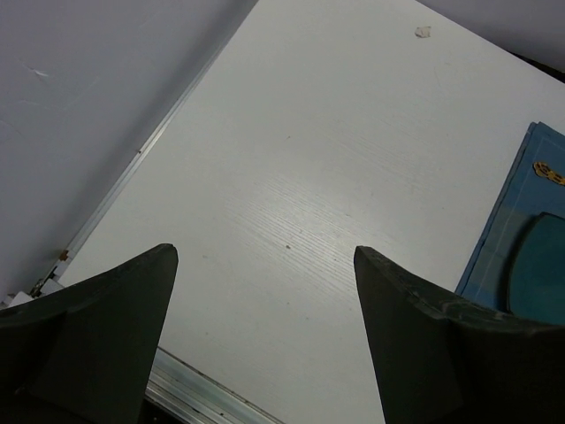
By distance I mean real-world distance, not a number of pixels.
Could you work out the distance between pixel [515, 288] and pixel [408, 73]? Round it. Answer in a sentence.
The segment joining pixel [515, 288] and pixel [408, 73] has a length of 0.37 m.
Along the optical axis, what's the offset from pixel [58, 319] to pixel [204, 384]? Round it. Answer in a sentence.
From the viewpoint, pixel [204, 384] is farther than pixel [58, 319] by approximately 0.40 m.
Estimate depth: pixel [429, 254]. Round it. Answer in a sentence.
From where the picture was taken, pixel [429, 254] is about 0.52 m away.
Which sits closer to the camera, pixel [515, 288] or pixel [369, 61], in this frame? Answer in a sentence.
Of the two, pixel [515, 288] and pixel [369, 61], the one nearest the camera is pixel [515, 288].
